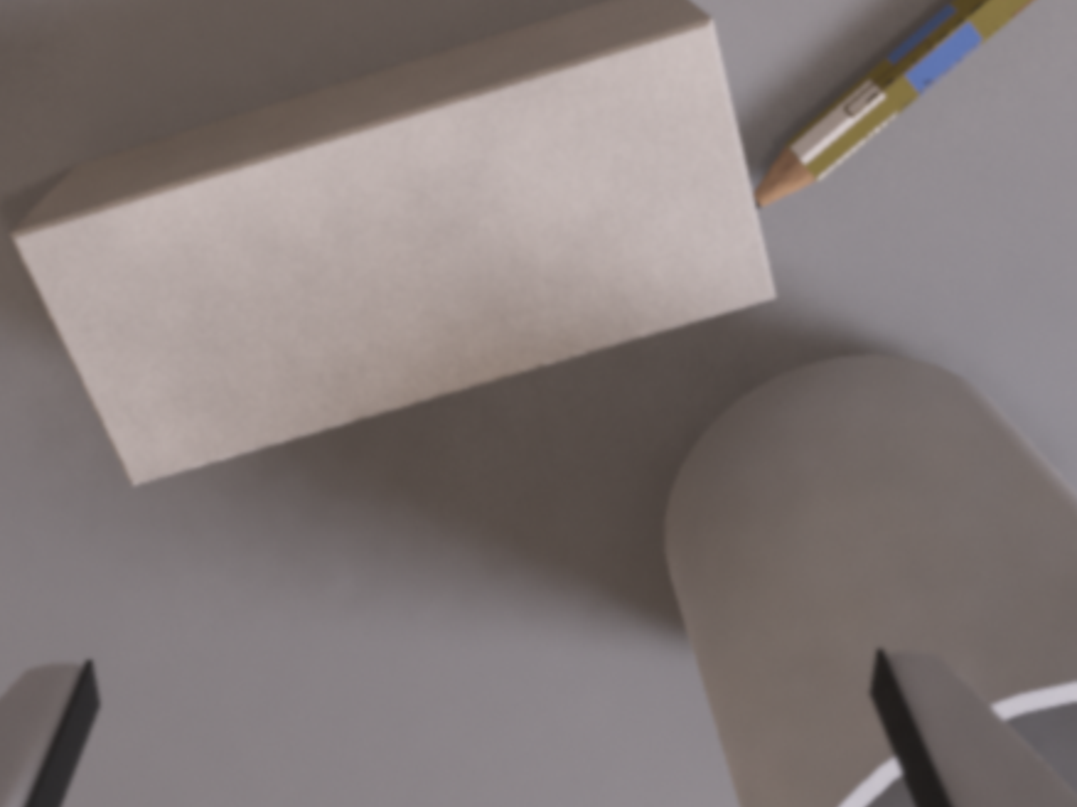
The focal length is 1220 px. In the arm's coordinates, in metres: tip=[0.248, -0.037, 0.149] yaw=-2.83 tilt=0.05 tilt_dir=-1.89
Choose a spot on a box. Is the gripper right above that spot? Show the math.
Box: at (402, 234)
Going straight down, the gripper lands at: (464, 270)
Gap right in the image ≈ -0.010 m
Gap up in the image ≈ 0.005 m
Image right, in the arm's axes = (cos(yaw), sin(yaw)) = (cos(-2.83), sin(-2.83)) = (-0.952, -0.307)
Image up, in the arm's axes = (-sin(yaw), cos(yaw)) = (0.307, -0.952)
Move = gap right × image right + gap up × image up = -0.010 × (-0.952, -0.307) + 0.005 × (0.307, -0.952) = (0.011, -0.002) m
Goal = tip + move = (0.248, -0.037) + (0.011, -0.002) = (0.259, -0.039) m
Length of the move = √(0.011² + (-0.002)²) = 0.011 m
Lined up (within 0.02 m)? 0.011 < 0.02, so yes
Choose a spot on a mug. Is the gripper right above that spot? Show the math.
Mug: at (1033, 616)
Going straight down, the gripper lands at: (464, 270)
Gap right in the image ≈ 0.077 m
Gap up in the image ≈ -0.035 m
Image right, in the arm's axes = (cos(yaw), sin(yaw)) = (cos(-2.83), sin(-2.83)) = (-0.952, -0.307)
Image up, in the arm's axes = (-sin(yaw), cos(yaw)) = (0.307, -0.952)
Move = gap right × image right + gap up × image up = 0.077 × (-0.952, -0.307) + (-0.035) × (0.307, -0.952) = (-0.084, 0.010) m
Goal = tip + move = (0.248, -0.037) + (-0.084, 0.010) = (0.164, -0.027) m
Length of the move = √((-0.084)² + 0.010²) = 0.085 m
Lined up (within 0.02 m)? 0.085 ≥ 0.02, so no
